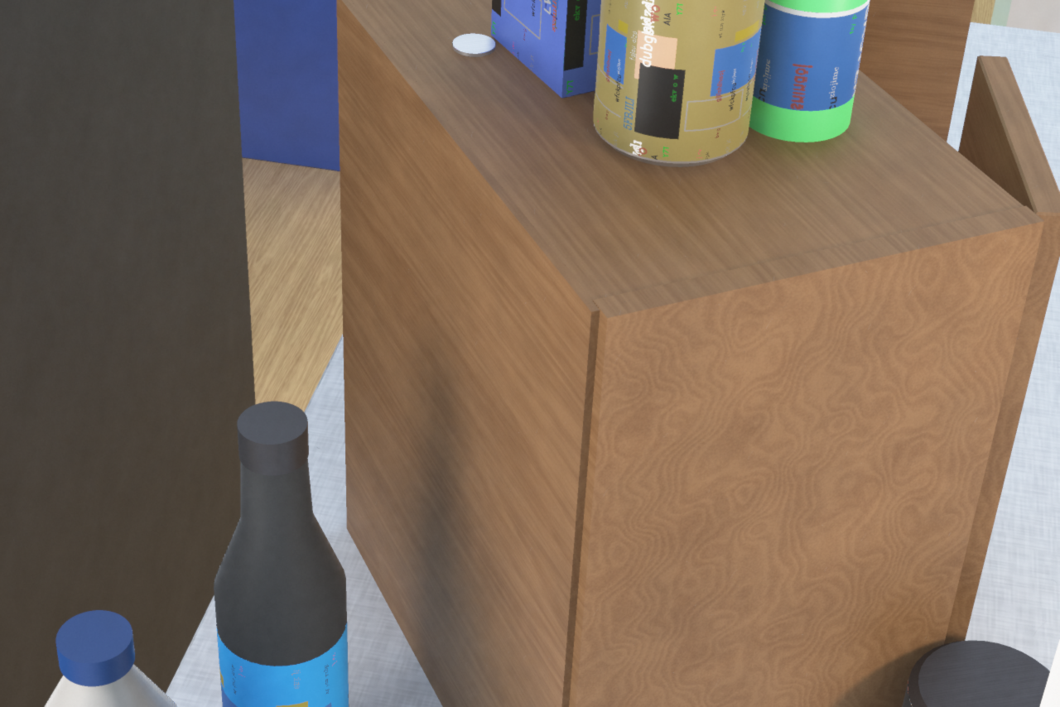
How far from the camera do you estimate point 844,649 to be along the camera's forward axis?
866mm

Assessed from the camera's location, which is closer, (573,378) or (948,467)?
(573,378)

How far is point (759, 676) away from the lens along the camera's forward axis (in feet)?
2.792

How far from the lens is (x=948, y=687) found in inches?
34.00

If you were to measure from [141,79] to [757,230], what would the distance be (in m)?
0.992

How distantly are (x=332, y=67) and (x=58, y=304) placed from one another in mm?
1633

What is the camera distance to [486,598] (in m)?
0.881

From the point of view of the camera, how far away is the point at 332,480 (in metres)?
1.135

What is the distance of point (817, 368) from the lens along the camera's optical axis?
75.2 cm

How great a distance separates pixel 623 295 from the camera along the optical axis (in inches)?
27.64

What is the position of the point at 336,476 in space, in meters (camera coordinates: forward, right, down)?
(1.138, -0.117, 0.074)

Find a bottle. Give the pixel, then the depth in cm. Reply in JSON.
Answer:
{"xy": [280, 577], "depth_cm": 83.0}

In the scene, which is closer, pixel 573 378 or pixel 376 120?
pixel 573 378

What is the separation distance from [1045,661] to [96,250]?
88.1cm

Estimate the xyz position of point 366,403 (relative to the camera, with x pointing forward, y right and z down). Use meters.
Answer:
(1.004, -0.087, 0.027)

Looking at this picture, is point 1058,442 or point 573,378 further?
point 1058,442

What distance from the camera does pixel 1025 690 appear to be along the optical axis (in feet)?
2.835

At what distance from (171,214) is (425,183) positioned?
0.958 meters
